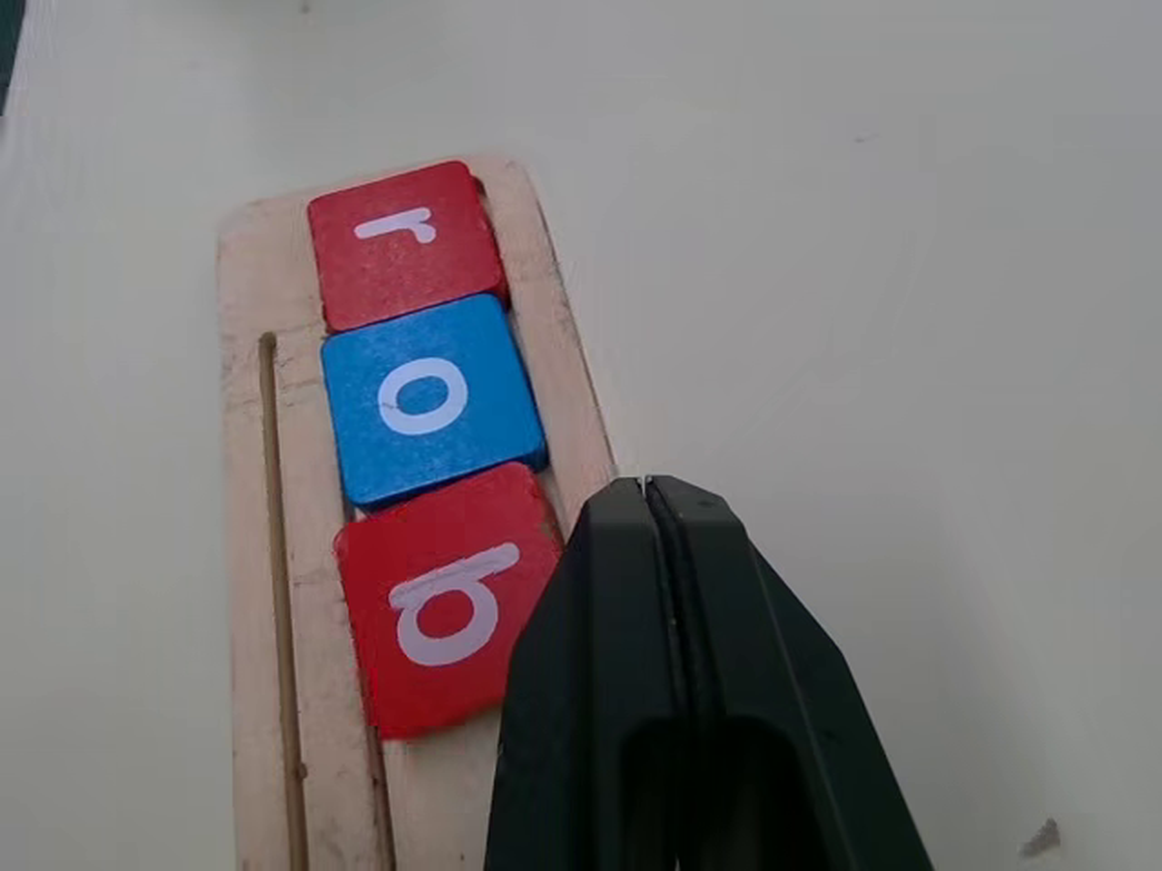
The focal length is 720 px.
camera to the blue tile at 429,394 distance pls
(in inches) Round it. 5 inches
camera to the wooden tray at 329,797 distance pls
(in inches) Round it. 4 inches
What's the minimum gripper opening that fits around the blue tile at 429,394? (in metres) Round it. 0.03 metres
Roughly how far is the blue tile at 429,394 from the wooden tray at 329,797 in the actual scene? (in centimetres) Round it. 6 centimetres
